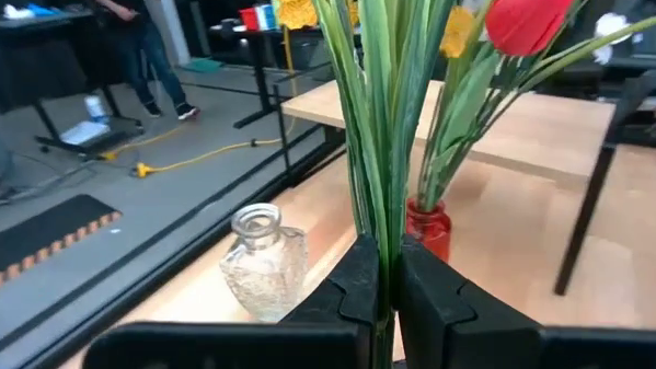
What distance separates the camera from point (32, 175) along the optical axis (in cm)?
263.1

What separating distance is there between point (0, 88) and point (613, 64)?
369.4 centimetres

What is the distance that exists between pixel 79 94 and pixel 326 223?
3364 millimetres

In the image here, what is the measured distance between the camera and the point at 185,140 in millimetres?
2934

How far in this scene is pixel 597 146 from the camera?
1.116 feet

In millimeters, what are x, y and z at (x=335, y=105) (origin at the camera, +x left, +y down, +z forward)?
(-11, -112, 508)

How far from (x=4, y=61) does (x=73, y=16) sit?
55.9cm

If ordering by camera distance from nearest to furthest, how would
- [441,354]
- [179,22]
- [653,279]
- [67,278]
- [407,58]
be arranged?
[441,354], [407,58], [653,279], [67,278], [179,22]

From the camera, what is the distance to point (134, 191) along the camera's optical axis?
2350 mm

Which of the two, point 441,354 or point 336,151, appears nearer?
point 441,354

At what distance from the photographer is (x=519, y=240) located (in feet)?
1.469

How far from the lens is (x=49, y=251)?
1.916 m

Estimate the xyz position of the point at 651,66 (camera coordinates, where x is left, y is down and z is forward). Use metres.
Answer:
(-0.723, -0.265, 0.765)

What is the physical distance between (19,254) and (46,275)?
31.4 centimetres

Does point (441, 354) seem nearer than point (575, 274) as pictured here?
Yes

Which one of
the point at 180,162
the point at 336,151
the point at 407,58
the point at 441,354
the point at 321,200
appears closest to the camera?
the point at 441,354

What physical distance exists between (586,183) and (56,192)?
2991mm

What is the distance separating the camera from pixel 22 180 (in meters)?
2.569

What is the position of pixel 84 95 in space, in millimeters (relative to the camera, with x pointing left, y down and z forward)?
(2068, -755, 3067)

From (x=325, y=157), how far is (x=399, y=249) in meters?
0.596

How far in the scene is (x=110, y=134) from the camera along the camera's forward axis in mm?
2955

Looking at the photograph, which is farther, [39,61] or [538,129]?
[39,61]

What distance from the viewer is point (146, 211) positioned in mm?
2141
